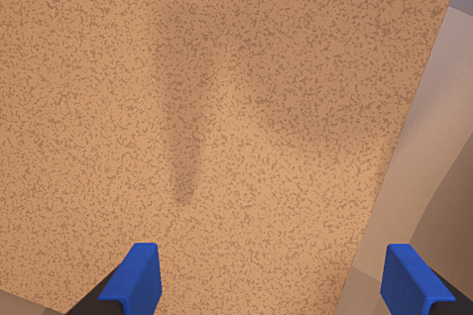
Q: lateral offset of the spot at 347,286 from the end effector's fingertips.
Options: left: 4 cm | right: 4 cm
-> right: 4 cm
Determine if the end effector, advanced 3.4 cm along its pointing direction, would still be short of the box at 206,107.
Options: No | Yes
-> Yes
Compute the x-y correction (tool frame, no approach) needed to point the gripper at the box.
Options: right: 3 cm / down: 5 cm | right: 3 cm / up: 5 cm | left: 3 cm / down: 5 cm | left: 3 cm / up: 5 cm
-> left: 3 cm / up: 5 cm
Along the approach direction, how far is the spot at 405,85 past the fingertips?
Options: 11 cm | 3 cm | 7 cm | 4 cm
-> 4 cm
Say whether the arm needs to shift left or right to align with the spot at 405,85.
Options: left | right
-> right
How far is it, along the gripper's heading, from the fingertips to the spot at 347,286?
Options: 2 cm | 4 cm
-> 4 cm
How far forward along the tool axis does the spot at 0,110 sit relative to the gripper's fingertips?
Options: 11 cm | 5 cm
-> 5 cm
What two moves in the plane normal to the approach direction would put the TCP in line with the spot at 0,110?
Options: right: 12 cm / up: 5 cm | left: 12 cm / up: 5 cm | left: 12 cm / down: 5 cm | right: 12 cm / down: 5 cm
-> left: 12 cm / up: 5 cm
